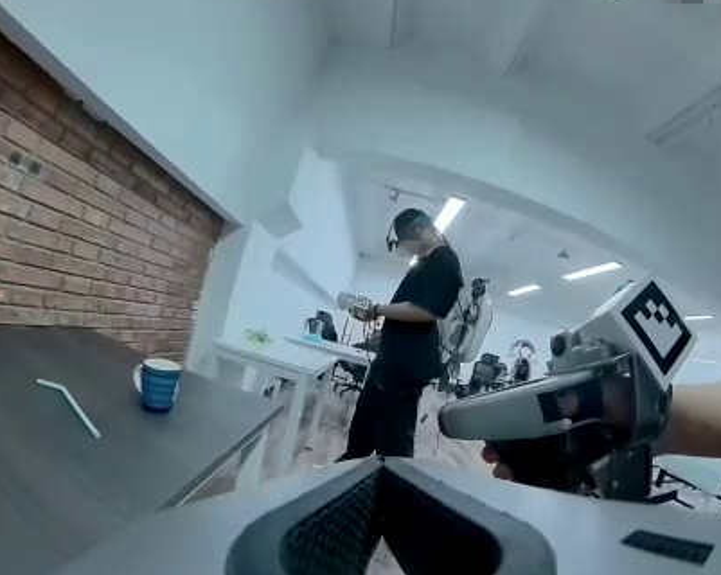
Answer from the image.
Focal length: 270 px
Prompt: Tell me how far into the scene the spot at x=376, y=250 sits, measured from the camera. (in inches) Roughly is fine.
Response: 219

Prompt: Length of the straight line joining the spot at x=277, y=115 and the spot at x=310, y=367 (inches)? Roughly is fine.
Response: 61

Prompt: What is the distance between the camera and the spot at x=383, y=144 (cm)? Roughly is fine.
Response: 172

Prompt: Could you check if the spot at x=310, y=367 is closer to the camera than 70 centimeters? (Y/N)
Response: N.

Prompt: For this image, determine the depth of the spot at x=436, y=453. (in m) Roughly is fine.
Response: 2.44

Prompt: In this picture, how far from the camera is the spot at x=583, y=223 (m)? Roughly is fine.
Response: 1.63

